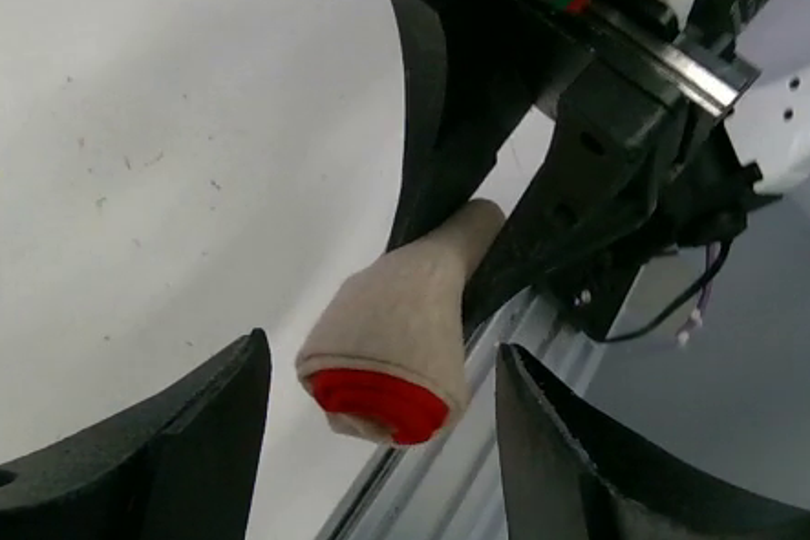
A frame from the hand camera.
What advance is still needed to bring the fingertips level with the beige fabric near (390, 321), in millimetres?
About 37 mm along the axis.
